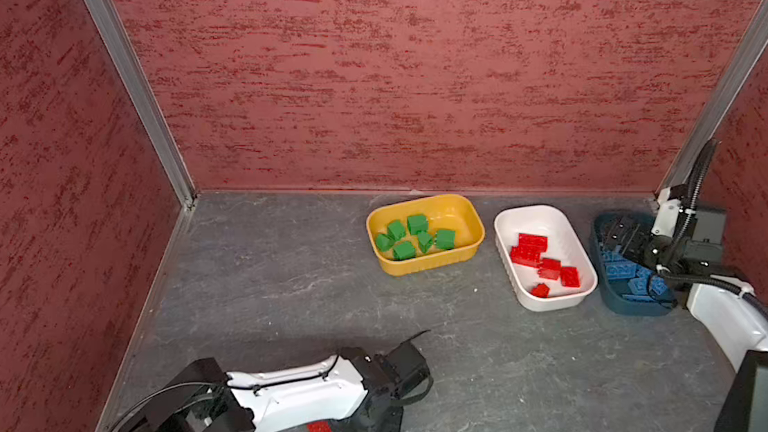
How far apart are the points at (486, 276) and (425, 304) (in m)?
0.152
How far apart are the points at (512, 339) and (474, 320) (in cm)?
8.3
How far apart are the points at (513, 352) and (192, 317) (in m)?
0.650
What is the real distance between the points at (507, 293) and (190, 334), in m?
0.651
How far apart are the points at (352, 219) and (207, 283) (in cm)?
35.1
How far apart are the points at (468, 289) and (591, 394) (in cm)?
31.1
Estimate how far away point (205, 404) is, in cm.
50.3
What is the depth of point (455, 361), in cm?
96.0
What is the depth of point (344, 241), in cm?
115.1
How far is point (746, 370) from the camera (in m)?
0.487
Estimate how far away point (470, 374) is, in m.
0.945
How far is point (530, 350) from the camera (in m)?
0.975
